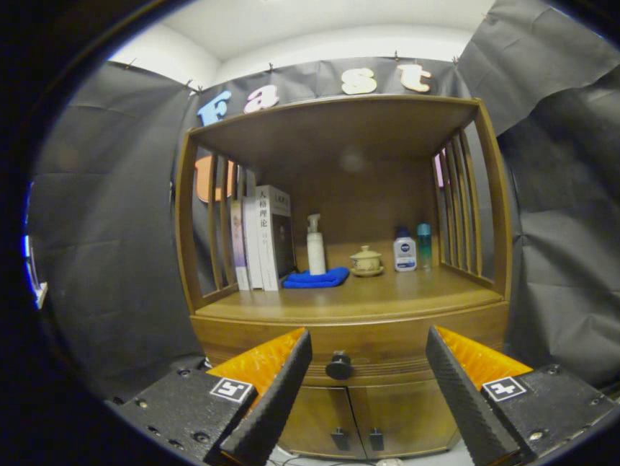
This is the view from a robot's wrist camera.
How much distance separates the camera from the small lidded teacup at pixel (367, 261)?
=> Approximately 56.2 centimetres
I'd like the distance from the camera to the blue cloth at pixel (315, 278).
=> Approximately 52.3 centimetres
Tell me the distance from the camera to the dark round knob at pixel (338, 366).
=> Approximately 25.3 centimetres
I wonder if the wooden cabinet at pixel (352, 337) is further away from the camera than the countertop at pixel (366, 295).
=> No
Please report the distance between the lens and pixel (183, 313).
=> Approximately 103.7 centimetres
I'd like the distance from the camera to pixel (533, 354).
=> Approximately 43.9 centimetres
